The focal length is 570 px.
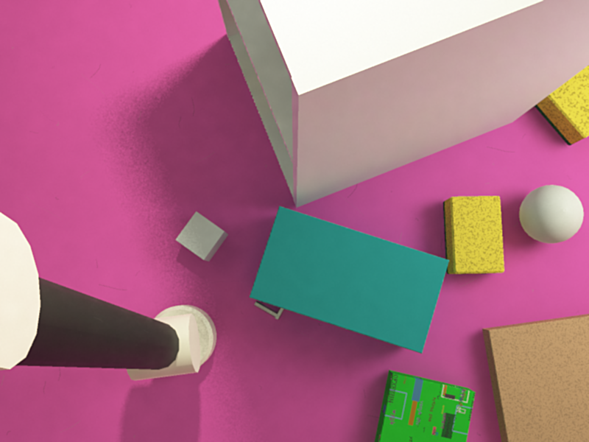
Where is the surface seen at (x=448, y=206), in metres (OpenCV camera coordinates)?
(0.179, -0.017, 0.655)

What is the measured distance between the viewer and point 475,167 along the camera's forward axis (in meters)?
0.69

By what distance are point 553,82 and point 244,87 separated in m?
0.35

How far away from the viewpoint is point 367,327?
590 mm

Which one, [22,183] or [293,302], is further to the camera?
[22,183]

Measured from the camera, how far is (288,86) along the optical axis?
484mm

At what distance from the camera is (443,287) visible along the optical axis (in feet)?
2.20

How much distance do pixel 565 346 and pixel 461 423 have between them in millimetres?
147

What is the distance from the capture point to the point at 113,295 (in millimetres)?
669

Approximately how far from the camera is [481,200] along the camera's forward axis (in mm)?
646

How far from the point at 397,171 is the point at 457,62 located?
1.165 feet

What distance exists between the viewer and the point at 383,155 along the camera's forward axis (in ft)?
1.82

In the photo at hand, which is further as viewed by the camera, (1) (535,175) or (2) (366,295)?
(1) (535,175)

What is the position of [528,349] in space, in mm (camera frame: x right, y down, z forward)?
(265, 145, 638)

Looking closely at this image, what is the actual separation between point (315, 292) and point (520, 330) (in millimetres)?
244

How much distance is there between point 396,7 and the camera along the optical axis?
28.4cm

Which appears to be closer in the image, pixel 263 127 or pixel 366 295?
pixel 366 295
